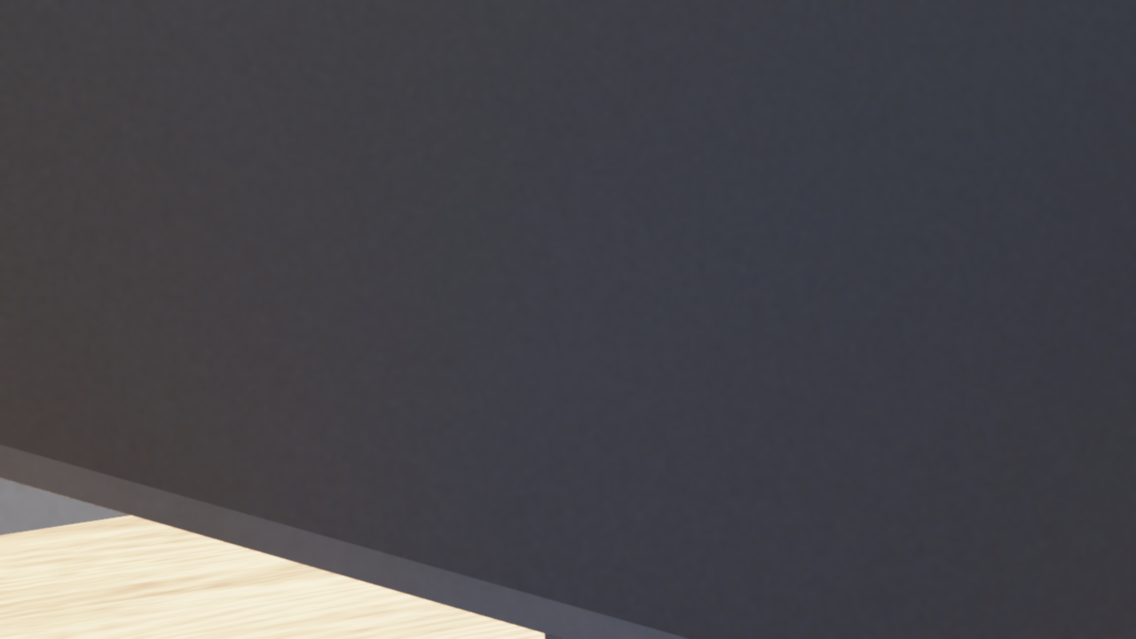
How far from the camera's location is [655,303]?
0.800 meters

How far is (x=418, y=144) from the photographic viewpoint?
80.9 centimetres

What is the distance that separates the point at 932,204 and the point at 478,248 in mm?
118

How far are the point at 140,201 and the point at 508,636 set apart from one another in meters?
0.272

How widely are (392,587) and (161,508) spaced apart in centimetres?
6.8

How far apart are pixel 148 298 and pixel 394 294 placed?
0.073 metres

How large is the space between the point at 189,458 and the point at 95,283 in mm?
52

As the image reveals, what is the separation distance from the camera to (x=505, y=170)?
802 millimetres

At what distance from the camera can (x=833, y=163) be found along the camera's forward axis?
0.762 metres

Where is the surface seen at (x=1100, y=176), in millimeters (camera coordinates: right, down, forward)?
(114, -31, 735)

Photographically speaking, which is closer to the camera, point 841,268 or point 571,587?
point 841,268

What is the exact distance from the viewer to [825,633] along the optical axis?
32.42 inches

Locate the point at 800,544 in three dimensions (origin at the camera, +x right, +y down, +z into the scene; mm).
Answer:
(55, 53, 815)

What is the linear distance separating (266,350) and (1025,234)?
0.208 metres

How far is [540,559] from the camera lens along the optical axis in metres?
0.851

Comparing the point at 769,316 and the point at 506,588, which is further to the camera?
the point at 506,588

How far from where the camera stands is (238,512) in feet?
2.914

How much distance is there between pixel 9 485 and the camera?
236.1cm

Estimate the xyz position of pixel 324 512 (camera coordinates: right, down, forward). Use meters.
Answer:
(-0.062, 0.049, 0.875)

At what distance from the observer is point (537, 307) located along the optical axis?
816 millimetres

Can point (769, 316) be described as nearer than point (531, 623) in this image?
Yes
